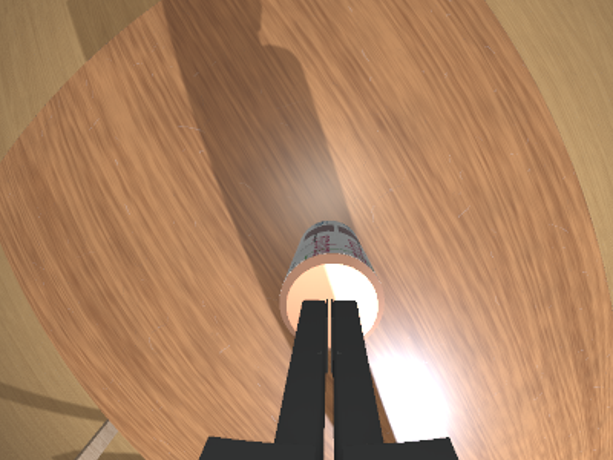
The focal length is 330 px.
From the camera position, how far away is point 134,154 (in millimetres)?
289

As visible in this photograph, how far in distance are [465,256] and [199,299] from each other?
25.4cm

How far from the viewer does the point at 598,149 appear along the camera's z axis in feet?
3.213

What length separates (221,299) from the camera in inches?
12.04

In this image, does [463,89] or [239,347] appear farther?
[239,347]

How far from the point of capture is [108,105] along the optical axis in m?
0.283

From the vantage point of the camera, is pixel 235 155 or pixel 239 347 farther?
pixel 239 347

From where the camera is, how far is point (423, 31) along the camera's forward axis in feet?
0.841

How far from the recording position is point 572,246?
277 millimetres

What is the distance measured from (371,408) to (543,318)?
338 mm

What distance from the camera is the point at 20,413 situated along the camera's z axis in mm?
1399

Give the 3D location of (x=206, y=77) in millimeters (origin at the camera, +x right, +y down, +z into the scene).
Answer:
(-93, -138, 275)

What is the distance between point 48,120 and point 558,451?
813 mm

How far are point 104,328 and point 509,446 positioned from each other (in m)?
0.525

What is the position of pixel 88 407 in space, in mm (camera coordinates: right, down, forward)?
(-1143, 908, 1310)

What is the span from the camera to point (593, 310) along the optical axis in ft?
0.940
